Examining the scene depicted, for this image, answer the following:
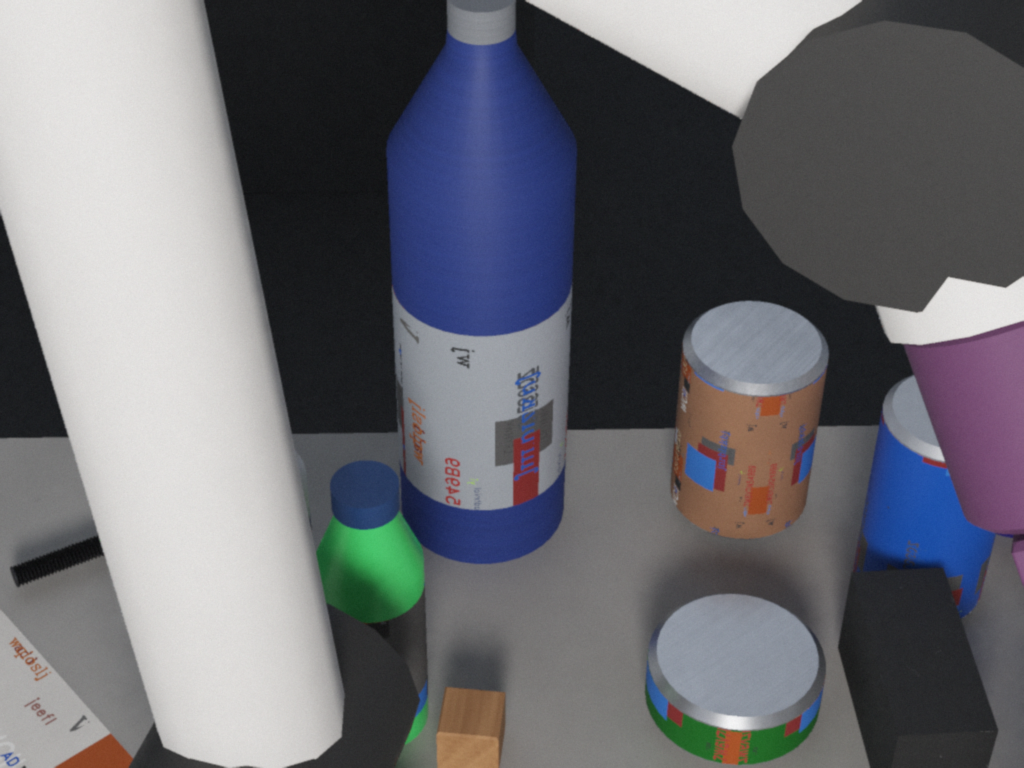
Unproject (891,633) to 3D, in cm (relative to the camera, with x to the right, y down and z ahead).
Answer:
(17.8, 11.7, 88.6)

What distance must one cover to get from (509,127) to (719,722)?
289mm

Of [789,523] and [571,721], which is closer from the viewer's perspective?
[571,721]

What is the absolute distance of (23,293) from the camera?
7.851 ft

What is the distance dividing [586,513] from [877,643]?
19.8cm

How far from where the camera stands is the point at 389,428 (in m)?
2.208

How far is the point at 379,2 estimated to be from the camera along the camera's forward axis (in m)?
2.372

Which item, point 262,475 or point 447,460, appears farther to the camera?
point 447,460

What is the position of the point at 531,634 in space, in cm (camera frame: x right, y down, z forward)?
(1.0, 12.7, 95.7)

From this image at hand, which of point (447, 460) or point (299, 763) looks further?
point (447, 460)

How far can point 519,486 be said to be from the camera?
0.962m

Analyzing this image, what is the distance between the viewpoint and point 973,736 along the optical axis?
845 millimetres

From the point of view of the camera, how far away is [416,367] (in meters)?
0.922

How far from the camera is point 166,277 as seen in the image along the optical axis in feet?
1.858

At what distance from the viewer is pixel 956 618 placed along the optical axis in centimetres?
89.4

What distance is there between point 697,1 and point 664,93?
228.3cm
